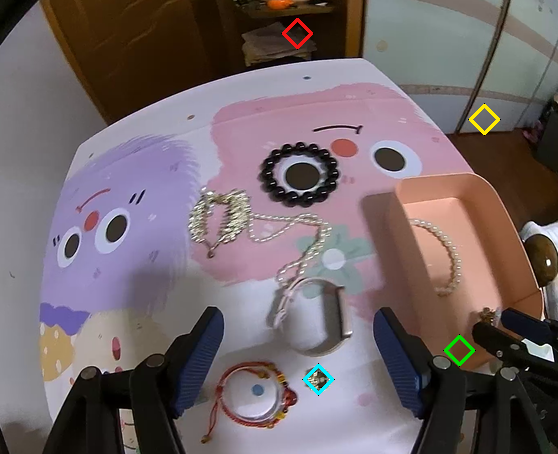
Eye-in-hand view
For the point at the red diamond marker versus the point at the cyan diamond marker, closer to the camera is the point at the cyan diamond marker.
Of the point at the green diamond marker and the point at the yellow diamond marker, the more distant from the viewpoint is the point at the yellow diamond marker.
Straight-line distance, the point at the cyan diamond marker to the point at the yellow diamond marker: 174.2 cm.
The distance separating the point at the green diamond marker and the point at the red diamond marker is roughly 127.4 cm.
